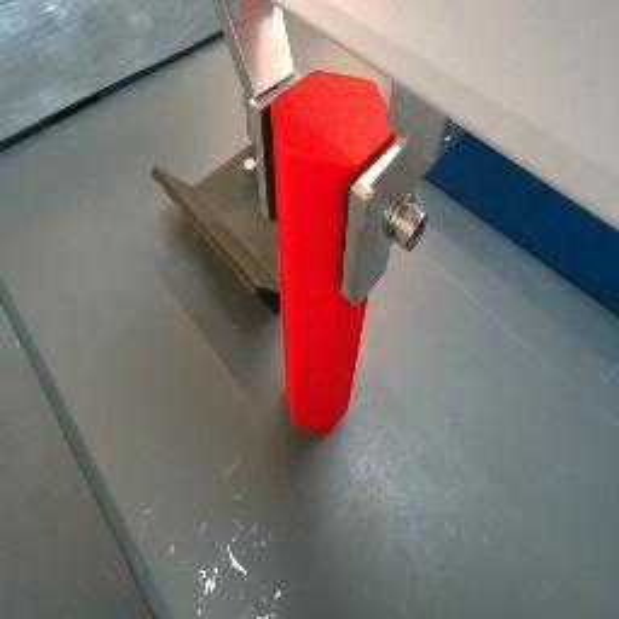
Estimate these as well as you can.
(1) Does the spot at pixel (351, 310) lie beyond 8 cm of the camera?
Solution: Yes
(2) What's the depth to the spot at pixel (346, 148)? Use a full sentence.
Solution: The picture puts the spot at pixel (346, 148) at a depth of 12.0 cm.
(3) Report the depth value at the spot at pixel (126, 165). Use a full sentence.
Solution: The camera is separated from the spot at pixel (126, 165) by 33.5 cm.
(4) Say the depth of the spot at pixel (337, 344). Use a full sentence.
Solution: Looking through the camera, the spot at pixel (337, 344) is about 17.3 cm away.
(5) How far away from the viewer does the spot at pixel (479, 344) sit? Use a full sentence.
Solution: The z-distance from the camera to the spot at pixel (479, 344) is 25.8 cm.
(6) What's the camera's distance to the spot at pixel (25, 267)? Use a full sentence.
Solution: The camera sees the spot at pixel (25, 267) at a depth of 28.2 cm.
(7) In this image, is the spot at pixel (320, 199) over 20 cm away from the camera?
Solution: No
